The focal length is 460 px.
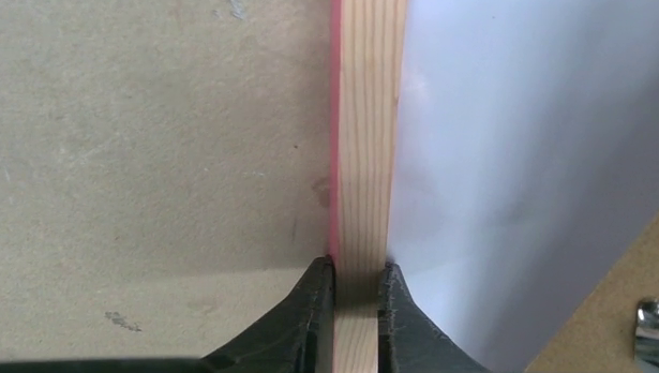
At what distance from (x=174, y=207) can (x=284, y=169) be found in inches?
1.33

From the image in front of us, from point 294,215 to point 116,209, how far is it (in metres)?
0.050

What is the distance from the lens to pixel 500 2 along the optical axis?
116mm

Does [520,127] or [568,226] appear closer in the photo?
[520,127]

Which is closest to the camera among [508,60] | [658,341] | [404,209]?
[658,341]

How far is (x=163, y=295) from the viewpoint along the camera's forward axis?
0.155 m

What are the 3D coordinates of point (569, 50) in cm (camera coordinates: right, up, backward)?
(6.9, 3.9, -12.4)

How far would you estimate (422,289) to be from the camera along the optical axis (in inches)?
6.49

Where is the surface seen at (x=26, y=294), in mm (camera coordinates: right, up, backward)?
(-91, -33, -149)

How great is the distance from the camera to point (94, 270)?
0.483ft

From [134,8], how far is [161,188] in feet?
0.157

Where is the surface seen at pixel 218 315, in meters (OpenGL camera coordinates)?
(-0.038, -0.044, -0.162)

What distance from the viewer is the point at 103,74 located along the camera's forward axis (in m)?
0.118

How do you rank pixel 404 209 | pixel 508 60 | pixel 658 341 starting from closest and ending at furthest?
pixel 658 341
pixel 508 60
pixel 404 209

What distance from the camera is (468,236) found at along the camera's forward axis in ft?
0.509

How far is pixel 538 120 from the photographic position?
13.5 cm

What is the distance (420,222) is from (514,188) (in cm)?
3.3

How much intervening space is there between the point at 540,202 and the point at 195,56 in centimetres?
11.6

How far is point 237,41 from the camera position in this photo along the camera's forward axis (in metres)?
0.117

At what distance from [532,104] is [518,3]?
3.0cm

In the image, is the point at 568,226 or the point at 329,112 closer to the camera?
the point at 329,112

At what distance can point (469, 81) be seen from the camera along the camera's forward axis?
0.126 m

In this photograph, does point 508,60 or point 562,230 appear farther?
point 562,230
